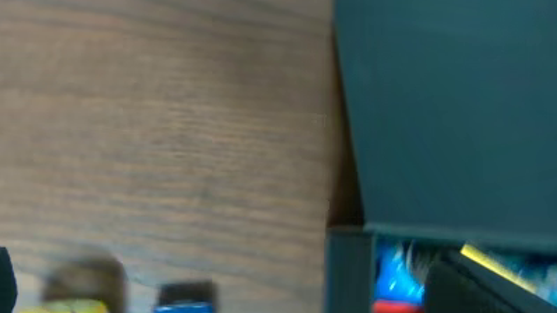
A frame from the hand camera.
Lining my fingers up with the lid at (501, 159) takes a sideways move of 0.184m right.
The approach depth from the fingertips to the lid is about 0.175m.
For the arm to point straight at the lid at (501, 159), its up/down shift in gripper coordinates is 0.083m down.
